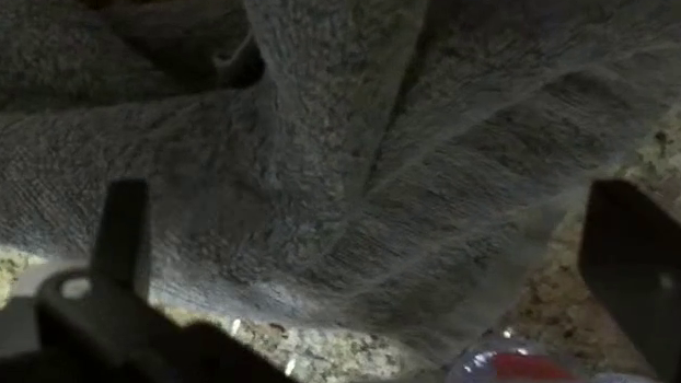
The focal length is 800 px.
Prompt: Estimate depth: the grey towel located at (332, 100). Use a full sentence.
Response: Relative to the camera, the grey towel located at (332, 100) sits at a depth of 20.7 cm.

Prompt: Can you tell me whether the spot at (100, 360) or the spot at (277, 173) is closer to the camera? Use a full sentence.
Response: Looking at the spot at (100, 360) and the spot at (277, 173), the camera sits closer to the spot at (100, 360).

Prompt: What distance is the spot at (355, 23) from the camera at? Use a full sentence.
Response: The z-distance from the camera to the spot at (355, 23) is 19.9 cm.

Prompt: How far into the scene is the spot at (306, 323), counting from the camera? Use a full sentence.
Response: The camera's distance to the spot at (306, 323) comes out to 38.1 cm.

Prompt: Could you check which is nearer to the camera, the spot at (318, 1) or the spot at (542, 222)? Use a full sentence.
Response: Of the spot at (318, 1) and the spot at (542, 222), the shallower in depth is the spot at (318, 1).

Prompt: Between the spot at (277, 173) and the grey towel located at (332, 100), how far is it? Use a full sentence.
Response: Taking depth into account, the grey towel located at (332, 100) and the spot at (277, 173) are 3.6 cm apart.

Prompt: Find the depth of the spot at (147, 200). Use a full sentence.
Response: From the viewpoint of this photo, the spot at (147, 200) is 14.4 cm away.

